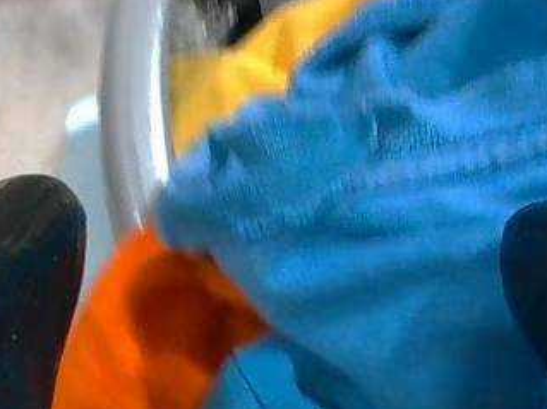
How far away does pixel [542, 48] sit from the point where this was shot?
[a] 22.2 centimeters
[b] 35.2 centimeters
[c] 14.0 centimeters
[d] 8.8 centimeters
c
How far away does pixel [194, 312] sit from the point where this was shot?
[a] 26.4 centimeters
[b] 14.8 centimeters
b
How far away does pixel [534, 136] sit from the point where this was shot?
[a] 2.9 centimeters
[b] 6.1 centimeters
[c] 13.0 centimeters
c
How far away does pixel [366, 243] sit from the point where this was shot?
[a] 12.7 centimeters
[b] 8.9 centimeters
a
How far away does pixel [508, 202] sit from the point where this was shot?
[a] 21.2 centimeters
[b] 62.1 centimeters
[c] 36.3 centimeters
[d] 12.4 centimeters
d
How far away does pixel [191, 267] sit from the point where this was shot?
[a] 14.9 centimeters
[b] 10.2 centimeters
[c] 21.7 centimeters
a
